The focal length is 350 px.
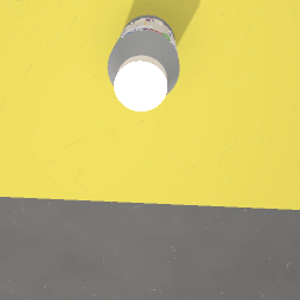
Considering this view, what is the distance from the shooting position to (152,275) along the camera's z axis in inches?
16.93

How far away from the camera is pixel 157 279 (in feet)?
1.419

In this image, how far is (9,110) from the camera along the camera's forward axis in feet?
1.089

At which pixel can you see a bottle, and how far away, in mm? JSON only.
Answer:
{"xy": [143, 68], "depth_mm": 191}

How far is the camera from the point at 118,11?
0.283 meters

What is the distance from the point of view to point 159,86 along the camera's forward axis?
7.72 inches
